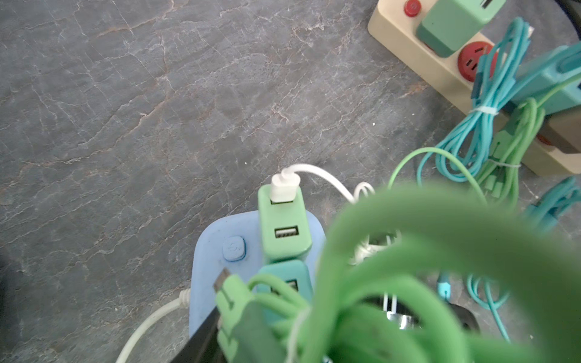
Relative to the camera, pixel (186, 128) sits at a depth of 19 cm.
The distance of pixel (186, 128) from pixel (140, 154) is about 5 cm.
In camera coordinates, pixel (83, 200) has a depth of 18 cm.
